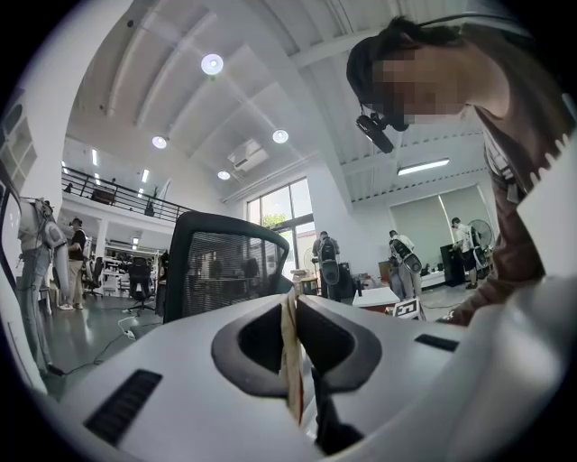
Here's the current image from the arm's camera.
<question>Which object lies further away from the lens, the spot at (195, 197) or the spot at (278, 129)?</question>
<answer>spot at (195, 197)</answer>
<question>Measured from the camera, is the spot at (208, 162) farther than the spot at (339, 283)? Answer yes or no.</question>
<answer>Yes</answer>
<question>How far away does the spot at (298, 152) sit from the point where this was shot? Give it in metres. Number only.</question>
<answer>4.48</answer>
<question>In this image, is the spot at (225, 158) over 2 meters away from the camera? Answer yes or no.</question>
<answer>Yes</answer>
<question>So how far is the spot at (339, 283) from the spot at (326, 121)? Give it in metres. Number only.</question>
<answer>3.24</answer>
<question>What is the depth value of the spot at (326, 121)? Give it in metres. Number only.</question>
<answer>1.55</answer>
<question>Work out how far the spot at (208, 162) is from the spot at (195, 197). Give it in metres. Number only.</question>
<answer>1.56</answer>
